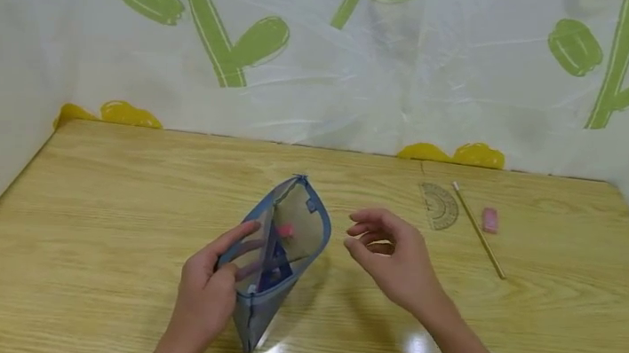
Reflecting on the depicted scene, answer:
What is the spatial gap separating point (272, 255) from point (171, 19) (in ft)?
1.235

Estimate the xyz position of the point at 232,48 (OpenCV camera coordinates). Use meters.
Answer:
(-0.117, -0.204, 0.597)

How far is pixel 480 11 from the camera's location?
0.502 meters

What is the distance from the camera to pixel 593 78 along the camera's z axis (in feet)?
1.886

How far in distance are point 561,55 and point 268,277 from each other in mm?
528

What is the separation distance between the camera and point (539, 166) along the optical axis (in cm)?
72.9

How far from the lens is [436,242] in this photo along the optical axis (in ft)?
2.065

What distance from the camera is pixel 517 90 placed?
60.5cm

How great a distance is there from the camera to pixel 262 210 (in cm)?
53.2

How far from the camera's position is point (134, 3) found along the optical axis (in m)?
0.557

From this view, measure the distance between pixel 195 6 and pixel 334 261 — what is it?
1.386 ft

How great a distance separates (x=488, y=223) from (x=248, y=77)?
45.5 cm

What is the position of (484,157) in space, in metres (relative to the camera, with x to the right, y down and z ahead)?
(0.309, -0.036, 0.727)

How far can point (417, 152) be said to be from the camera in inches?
28.67

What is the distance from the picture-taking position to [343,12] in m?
0.529

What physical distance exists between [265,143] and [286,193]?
0.548 feet

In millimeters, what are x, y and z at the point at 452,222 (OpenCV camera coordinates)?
(218, 81, 654)

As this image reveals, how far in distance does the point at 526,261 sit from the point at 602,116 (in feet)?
0.976
